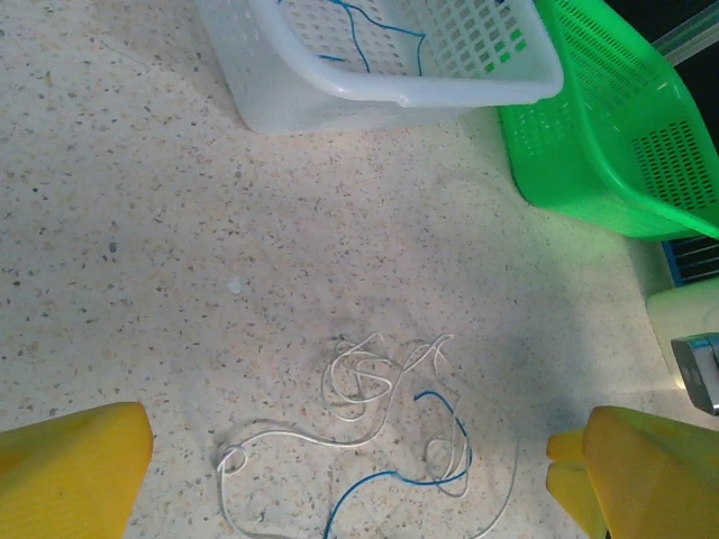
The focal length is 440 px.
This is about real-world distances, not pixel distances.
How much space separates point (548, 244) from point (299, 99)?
1.079 feet

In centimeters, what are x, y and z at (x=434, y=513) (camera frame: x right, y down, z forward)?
(4.7, 15.3, 27.1)

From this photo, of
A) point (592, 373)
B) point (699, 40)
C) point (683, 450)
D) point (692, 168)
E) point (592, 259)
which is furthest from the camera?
point (699, 40)

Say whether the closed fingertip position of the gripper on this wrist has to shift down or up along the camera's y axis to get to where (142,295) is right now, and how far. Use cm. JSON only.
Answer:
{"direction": "up", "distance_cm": 2.1}

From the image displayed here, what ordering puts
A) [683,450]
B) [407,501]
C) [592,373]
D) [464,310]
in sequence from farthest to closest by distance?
[592,373] → [464,310] → [407,501] → [683,450]

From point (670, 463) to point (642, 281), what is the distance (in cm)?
58.1

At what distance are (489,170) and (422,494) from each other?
0.982 feet

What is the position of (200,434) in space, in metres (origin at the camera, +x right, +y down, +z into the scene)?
(-0.077, 0.080, 0.210)

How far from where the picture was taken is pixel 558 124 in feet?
1.26

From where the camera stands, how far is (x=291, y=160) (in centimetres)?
29.3

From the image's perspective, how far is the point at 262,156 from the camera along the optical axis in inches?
11.05

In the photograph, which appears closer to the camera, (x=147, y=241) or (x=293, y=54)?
(x=293, y=54)

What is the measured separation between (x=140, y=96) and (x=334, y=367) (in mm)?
192

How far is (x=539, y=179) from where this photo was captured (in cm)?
41.8

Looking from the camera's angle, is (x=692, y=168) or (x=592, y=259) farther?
(x=692, y=168)

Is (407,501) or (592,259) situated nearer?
(407,501)

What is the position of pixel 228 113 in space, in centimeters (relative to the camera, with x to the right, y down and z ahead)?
(-8.3, -9.8, 27.5)

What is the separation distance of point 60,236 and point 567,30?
55.1 cm

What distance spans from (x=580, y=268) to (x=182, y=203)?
41.2 cm

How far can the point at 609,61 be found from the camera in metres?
0.56

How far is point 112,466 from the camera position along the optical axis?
81 millimetres

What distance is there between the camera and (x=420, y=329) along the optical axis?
313 mm

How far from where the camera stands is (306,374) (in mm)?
251

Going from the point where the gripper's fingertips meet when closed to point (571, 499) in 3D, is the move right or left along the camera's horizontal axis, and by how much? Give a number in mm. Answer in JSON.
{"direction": "right", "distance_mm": 107}

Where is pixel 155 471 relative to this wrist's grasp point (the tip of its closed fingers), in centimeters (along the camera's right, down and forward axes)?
(-9.2, 5.5, 9.9)

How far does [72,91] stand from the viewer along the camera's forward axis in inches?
8.85

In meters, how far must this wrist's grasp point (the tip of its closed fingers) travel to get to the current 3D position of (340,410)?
0.17
